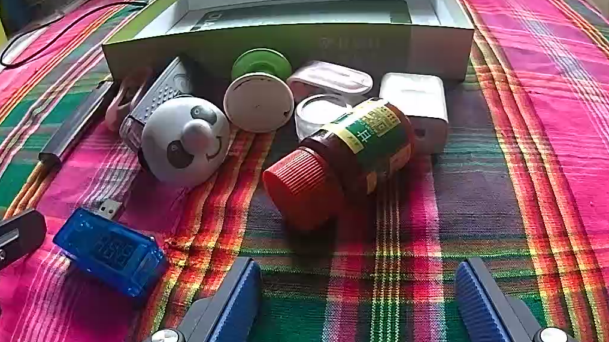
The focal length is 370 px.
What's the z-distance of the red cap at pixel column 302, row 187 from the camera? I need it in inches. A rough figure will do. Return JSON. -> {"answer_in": 5}
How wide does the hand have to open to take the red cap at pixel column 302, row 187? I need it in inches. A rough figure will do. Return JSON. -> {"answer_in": 1}
